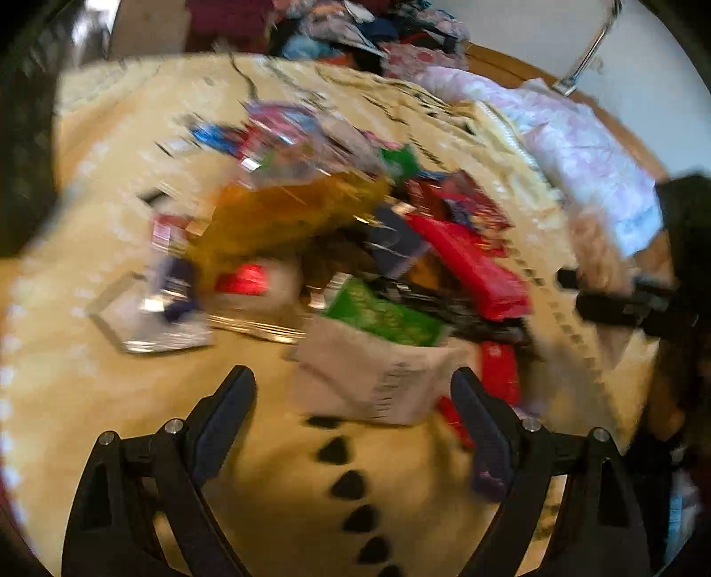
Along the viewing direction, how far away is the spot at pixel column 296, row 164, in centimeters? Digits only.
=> 13.7
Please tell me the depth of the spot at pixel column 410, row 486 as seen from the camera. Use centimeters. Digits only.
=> 10.6
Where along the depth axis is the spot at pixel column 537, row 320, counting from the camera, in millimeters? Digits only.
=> 244
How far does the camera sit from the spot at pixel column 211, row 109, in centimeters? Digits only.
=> 27.8
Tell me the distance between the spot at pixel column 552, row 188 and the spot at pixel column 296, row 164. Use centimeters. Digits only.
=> 61.6
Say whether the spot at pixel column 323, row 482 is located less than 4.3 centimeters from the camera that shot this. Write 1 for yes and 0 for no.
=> 0
